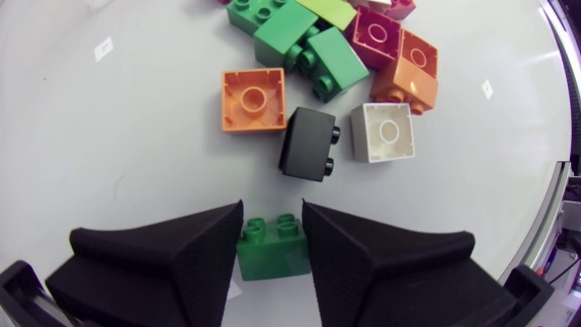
How far apart are the white brick at 383,132 and the green brick at 273,251 in real space, point to point? I'd say 0.084 m.
How far into the scene is the white brick at 383,132, counting from the camera? I'd estimate 0.119 m.
What's the as-the-crow-flies distance from the black brick at 307,143 to the spot at 320,98? That's roughly 0.037 m.
what is distance between the spot at 335,50 and the spot at 243,311 Roughly 0.172 m.
